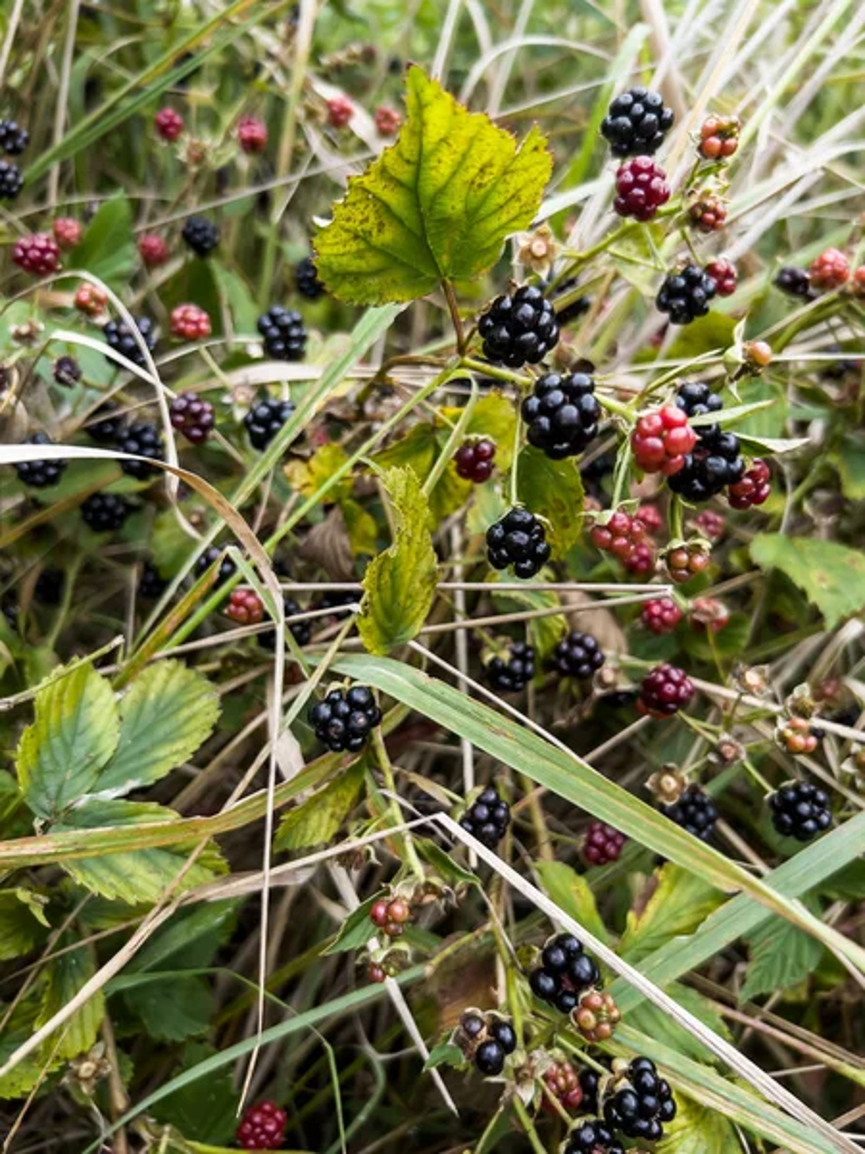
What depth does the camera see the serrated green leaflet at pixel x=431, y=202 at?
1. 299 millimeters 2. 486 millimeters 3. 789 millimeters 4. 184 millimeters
1. 299 millimeters
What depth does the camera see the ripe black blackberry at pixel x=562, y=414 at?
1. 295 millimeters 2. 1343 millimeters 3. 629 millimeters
1. 295 millimeters
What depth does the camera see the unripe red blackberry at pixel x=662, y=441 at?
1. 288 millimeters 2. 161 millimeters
1. 288 millimeters
